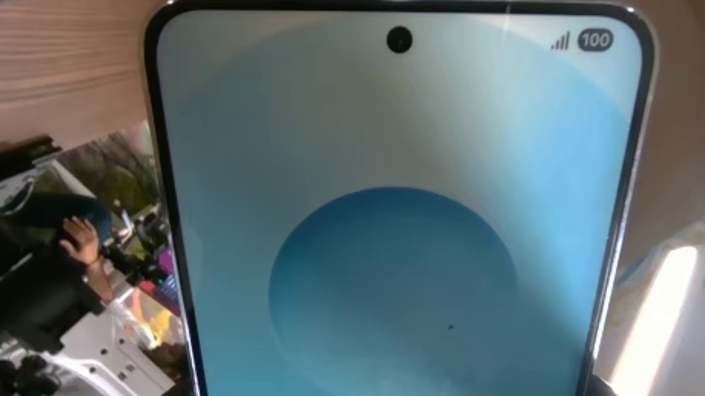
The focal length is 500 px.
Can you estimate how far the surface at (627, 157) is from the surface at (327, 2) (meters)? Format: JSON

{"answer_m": 0.05}

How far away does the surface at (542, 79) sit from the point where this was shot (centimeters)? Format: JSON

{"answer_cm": 7}

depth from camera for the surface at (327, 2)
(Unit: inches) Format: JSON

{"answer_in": 3}

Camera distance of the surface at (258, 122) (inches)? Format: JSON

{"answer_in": 3}

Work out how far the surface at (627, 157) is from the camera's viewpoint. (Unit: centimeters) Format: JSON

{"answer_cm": 7}

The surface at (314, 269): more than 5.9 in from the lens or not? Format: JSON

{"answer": false}

